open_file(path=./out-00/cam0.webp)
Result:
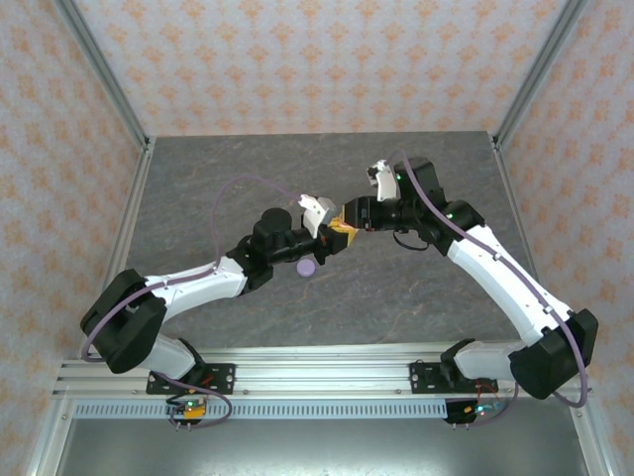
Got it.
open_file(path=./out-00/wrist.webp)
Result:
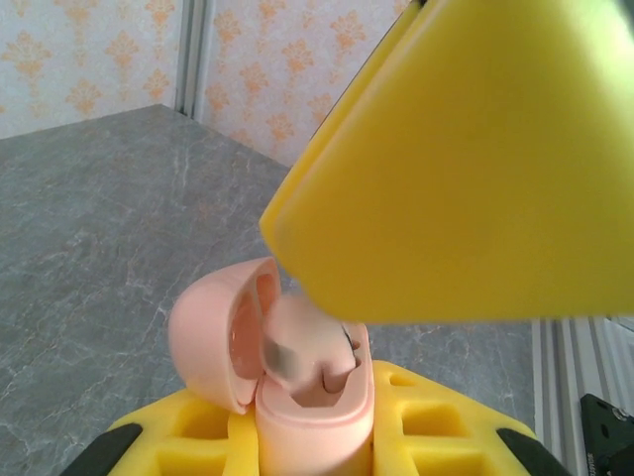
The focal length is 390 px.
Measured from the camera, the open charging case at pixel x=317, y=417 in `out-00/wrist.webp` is 5.8cm away.
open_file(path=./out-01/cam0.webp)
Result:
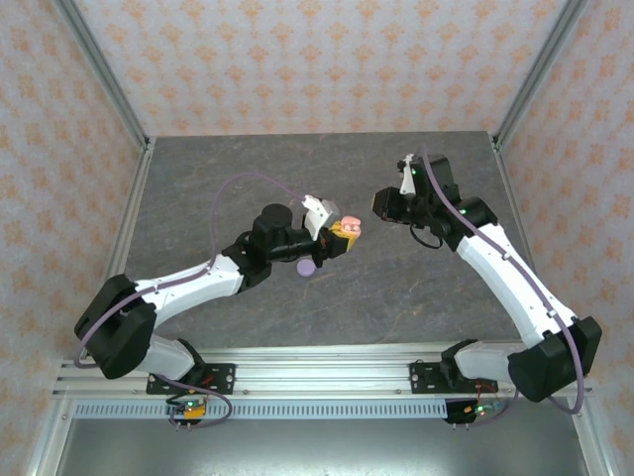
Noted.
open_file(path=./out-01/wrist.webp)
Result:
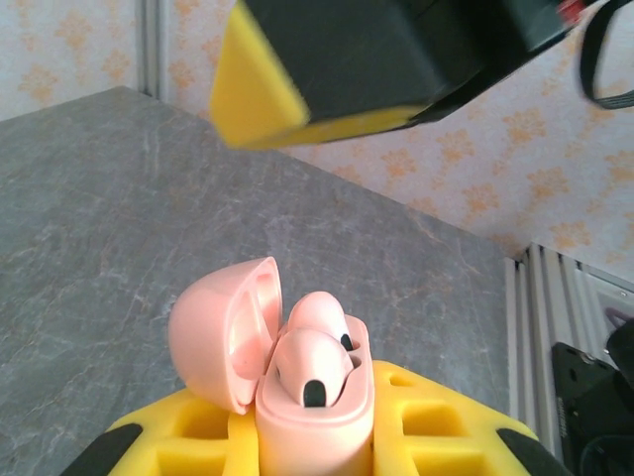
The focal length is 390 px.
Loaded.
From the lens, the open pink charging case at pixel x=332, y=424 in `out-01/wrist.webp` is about 5.7cm away.
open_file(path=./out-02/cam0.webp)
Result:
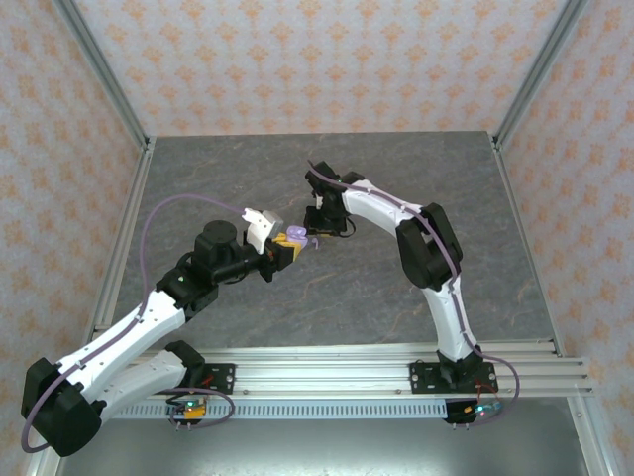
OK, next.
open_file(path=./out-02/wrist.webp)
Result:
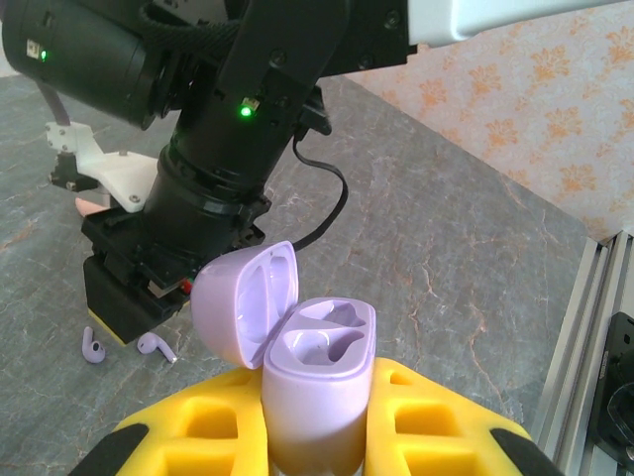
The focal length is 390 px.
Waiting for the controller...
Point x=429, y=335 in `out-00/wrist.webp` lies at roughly 43.6cm from the camera.
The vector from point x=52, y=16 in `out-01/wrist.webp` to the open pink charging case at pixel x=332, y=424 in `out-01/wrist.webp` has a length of 68.2cm.
